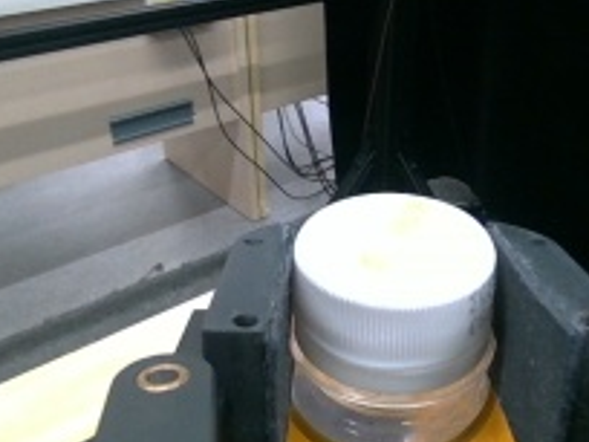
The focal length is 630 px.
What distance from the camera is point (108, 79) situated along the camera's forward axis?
1.430 metres

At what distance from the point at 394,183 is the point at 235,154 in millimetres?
474

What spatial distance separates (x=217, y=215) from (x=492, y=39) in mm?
908

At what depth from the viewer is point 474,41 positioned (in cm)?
149.4

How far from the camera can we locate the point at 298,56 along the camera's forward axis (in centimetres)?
170.9

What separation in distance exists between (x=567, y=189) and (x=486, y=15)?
44.4 cm

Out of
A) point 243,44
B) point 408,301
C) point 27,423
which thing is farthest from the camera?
point 243,44

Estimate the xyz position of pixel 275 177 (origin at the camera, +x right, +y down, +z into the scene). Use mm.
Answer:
(-53, -127, 1856)

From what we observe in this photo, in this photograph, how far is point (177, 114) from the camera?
1.569m

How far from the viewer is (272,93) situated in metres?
1.708

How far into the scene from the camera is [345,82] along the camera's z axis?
1.485 meters

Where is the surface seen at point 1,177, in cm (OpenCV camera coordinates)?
(-63.7, -9.4, 139.1)

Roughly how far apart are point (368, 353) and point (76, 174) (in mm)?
2176

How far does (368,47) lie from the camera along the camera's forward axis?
143.5 centimetres

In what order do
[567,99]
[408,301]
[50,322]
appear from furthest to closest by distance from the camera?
[50,322] > [567,99] > [408,301]

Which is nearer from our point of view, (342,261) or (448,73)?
(342,261)

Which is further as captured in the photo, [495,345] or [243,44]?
[243,44]

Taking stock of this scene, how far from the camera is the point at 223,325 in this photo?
70mm

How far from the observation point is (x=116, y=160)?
2.215 metres

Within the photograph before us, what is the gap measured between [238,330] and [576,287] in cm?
4.2

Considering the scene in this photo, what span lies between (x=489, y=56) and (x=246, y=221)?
809 millimetres

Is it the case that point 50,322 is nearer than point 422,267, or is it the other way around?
point 422,267

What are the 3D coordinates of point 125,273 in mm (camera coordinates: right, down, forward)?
(-435, 136, 1637)
